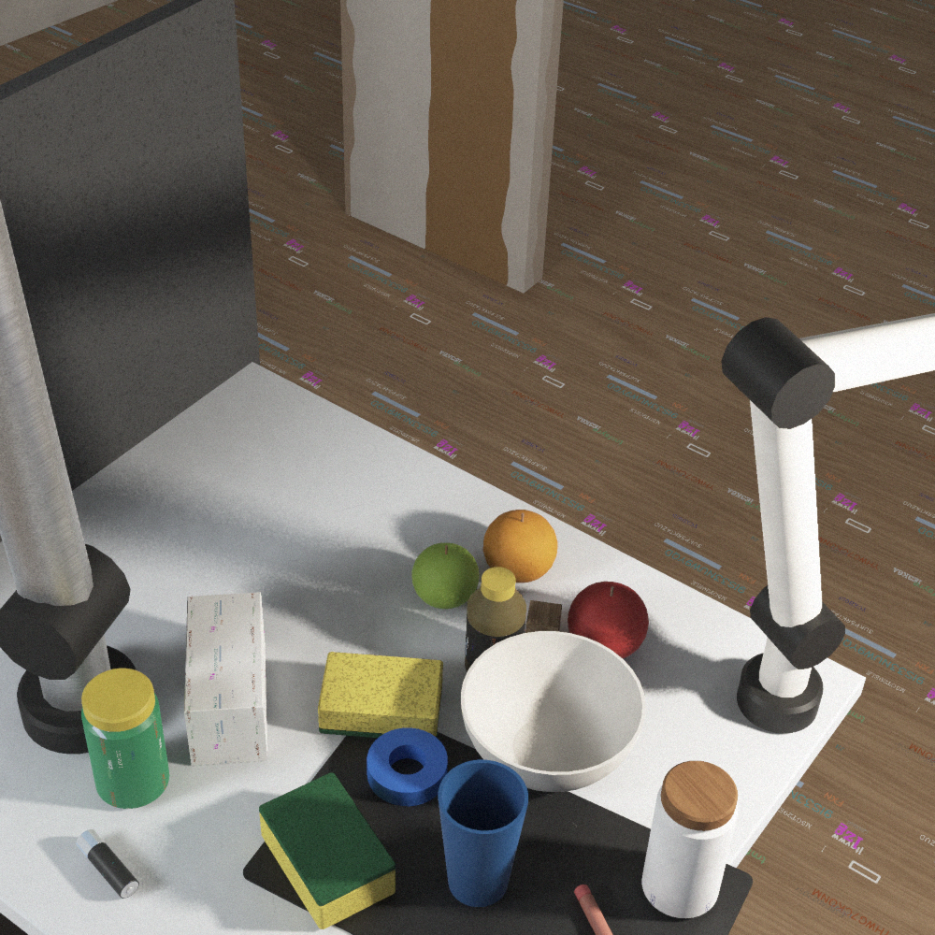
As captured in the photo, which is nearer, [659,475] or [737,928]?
[737,928]

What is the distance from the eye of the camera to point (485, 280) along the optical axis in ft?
10.441

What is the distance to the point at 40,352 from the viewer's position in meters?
1.503

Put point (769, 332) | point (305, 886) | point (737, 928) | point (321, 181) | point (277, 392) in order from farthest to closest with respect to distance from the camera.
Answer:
point (321, 181), point (737, 928), point (277, 392), point (305, 886), point (769, 332)

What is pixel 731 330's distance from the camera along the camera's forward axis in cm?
308.5

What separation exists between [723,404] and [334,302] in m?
0.783

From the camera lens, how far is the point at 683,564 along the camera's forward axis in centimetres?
260.4

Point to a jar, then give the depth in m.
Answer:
[690,839], 1.200 m

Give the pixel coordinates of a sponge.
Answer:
[379, 695]

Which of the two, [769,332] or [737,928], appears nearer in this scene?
[769,332]

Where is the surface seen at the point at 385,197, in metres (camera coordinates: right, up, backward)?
(-0.167, 0.549, -3.242)

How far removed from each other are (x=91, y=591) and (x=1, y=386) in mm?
234

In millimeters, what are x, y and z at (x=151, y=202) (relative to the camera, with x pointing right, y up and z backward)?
(-306, 257, -1543)

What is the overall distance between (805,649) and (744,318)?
1.841m

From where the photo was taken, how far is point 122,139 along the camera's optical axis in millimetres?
1472

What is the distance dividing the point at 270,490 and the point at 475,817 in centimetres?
48.9

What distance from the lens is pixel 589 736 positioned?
140.4 cm

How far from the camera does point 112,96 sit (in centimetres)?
143.9

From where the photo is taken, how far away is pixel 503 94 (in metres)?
2.905
